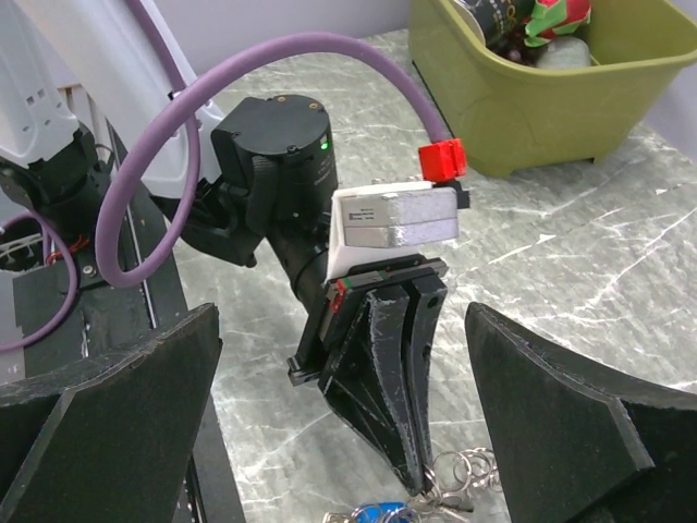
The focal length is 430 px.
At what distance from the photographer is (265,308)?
458 millimetres

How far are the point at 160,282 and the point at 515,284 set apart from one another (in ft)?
1.306

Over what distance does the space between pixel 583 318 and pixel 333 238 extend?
36.3 centimetres

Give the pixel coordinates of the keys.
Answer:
(376, 510)

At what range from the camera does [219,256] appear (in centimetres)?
32.3

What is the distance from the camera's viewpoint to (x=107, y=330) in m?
0.436

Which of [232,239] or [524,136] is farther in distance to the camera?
[524,136]

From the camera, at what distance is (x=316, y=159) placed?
240 mm

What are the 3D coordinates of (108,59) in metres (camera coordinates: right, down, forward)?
(-0.134, -0.108, 0.228)

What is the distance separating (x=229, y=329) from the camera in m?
0.444

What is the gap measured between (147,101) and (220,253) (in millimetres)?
115

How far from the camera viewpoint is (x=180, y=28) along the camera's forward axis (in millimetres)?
665

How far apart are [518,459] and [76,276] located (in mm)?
494

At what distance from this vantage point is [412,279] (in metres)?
0.231

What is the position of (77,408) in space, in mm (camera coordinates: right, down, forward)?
(-49, 26, 74)

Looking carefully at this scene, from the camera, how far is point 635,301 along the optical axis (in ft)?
1.553

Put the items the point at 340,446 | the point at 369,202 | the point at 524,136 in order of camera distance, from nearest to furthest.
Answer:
the point at 369,202 < the point at 340,446 < the point at 524,136

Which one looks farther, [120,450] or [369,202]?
[369,202]
